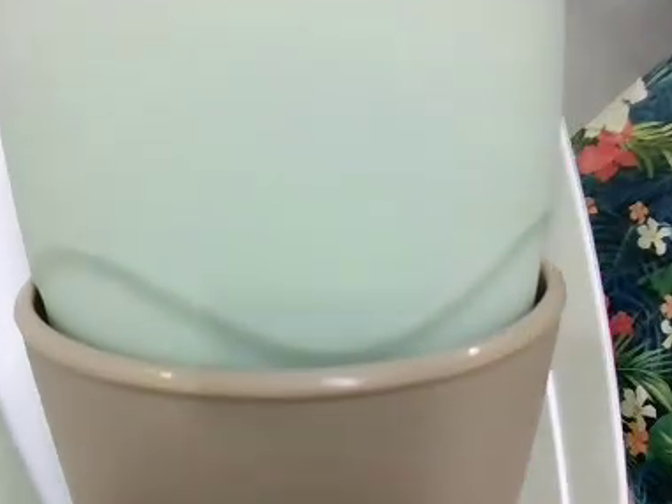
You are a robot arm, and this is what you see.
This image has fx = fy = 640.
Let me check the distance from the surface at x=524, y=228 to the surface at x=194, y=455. 4.3cm.
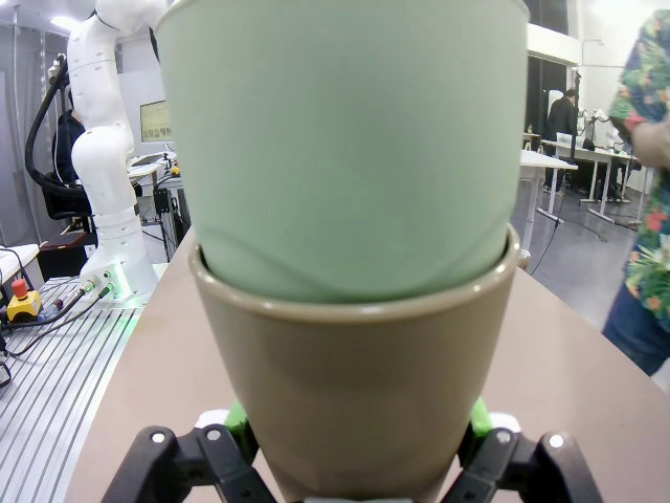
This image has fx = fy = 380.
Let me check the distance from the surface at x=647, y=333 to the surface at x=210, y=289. 71.8cm.
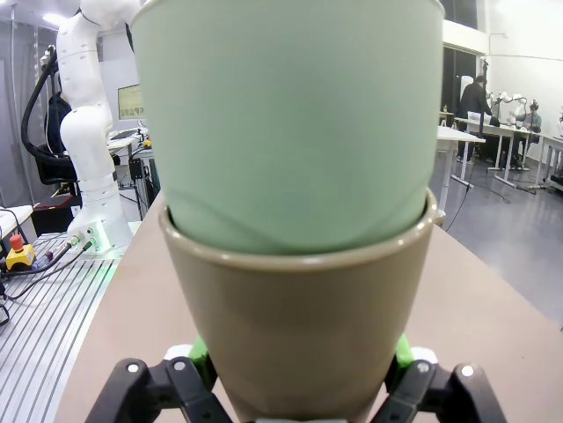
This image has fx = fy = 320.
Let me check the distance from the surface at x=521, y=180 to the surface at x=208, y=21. 519.6cm.
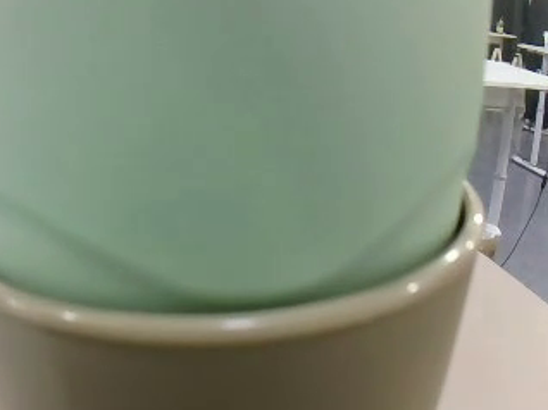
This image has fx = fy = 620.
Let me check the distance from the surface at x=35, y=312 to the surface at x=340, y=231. 3.4cm.
